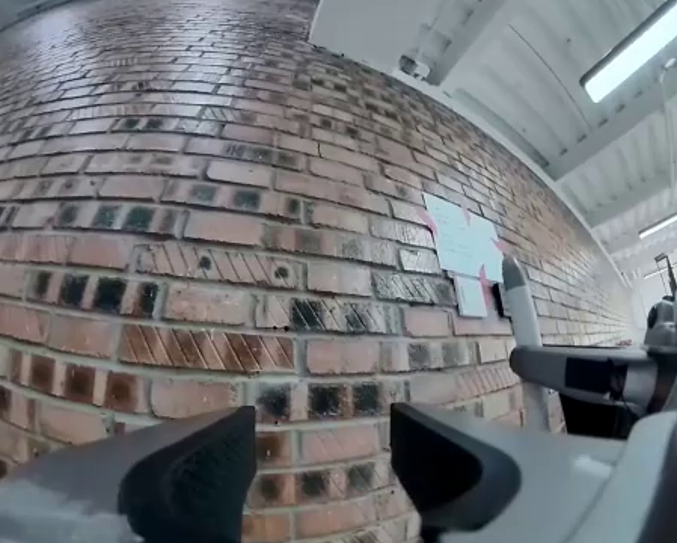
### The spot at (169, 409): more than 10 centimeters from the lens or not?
Yes

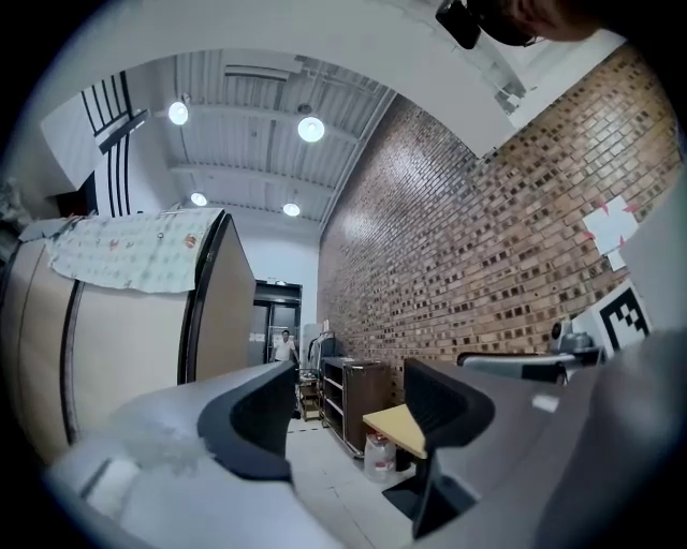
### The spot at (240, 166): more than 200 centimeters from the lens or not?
Yes

